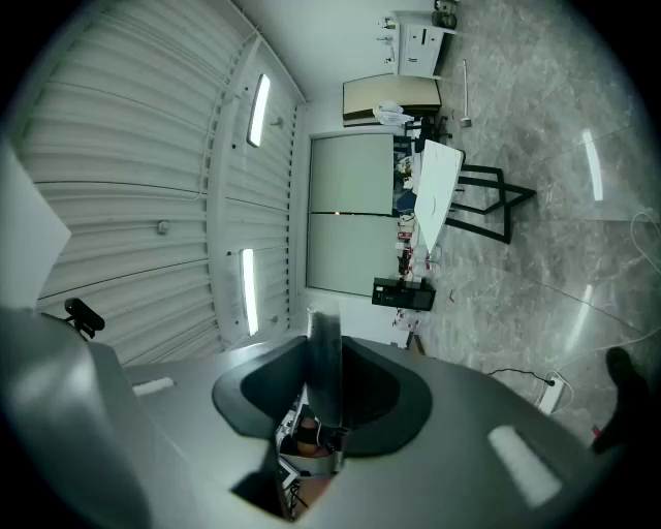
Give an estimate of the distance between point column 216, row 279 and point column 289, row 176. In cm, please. approx 264.3 cm
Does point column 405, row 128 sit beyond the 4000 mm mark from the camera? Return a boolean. false
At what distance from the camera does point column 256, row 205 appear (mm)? That's 2322 mm.
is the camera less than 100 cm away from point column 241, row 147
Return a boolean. false
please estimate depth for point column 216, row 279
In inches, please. I'd estimate 64.5 in.
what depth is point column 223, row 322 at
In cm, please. The depth is 175.7 cm.
